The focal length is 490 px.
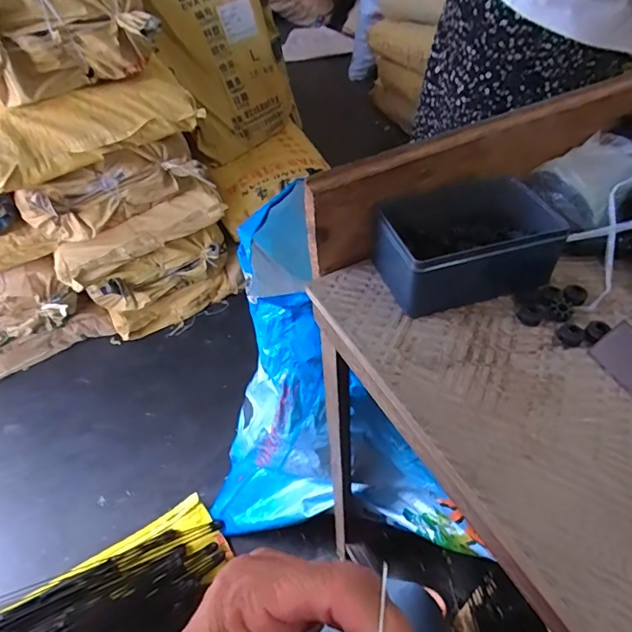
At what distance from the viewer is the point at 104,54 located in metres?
0.98

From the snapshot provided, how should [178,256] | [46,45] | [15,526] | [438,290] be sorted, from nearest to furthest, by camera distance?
[438,290]
[46,45]
[15,526]
[178,256]

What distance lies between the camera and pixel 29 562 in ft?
3.52

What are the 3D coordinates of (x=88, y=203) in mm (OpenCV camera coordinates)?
(-545, -270, 1171)

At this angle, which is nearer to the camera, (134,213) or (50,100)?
(50,100)

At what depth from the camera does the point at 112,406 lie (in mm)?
1324

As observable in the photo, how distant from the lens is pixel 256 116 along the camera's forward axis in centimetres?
158.3

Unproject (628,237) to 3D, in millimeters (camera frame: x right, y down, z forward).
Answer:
(295, -74, 459)

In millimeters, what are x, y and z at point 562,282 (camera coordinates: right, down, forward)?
(227, -31, 451)

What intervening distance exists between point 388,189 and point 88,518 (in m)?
1.06

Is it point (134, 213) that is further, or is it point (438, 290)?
point (134, 213)

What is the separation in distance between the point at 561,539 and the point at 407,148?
0.33 metres

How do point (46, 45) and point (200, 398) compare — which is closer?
point (46, 45)

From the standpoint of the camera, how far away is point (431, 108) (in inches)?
38.10

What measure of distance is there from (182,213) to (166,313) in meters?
0.35

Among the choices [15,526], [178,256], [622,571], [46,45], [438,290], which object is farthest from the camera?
[178,256]

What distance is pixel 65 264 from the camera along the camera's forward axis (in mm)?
1237

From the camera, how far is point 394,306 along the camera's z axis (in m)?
0.45

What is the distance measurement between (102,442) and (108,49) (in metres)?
0.91

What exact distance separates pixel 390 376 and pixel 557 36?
0.70m

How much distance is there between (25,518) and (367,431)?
903mm

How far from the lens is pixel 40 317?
1324 millimetres

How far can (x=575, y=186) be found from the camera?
1.584ft
